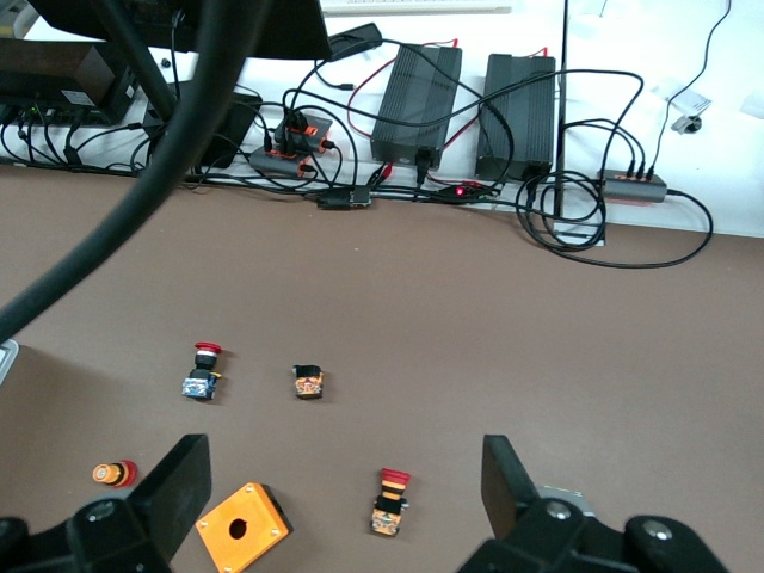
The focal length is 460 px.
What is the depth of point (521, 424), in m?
0.617
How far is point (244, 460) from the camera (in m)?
0.625
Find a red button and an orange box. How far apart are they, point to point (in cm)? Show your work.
Red button: at (390, 501), depth ≈ 56.2 cm
Orange box: at (245, 529), depth ≈ 53.6 cm
Offset across the image ≈ 17.1 cm
Depth offset = 56.2 − 53.6 = 2.6 cm
Straight-line distance = √(offset across the image² + depth offset²) = √(17.1² + 2.6²) = 17.3 cm
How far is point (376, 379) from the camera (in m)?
0.658
